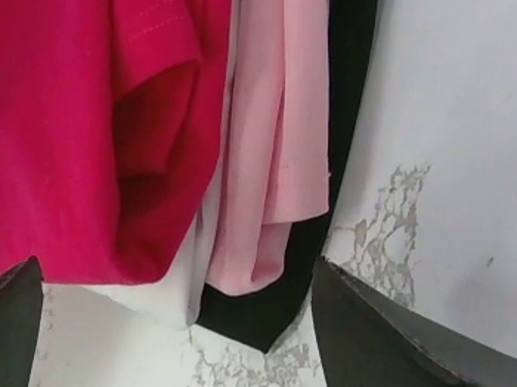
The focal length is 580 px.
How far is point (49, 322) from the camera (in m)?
0.321
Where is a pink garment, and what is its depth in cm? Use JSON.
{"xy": [276, 149], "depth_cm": 20.3}
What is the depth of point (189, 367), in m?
0.243
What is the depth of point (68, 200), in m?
0.199
